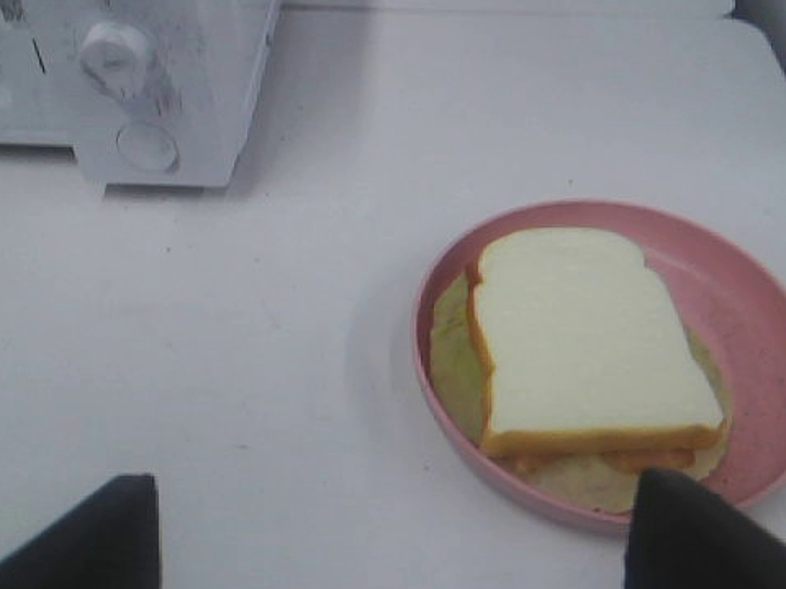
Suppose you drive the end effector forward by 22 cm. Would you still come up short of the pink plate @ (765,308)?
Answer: yes
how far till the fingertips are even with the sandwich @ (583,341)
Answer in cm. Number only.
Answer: 26.1
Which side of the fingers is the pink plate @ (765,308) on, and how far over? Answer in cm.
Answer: 20.5 to the right
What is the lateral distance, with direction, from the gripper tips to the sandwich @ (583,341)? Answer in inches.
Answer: 3.8 to the right
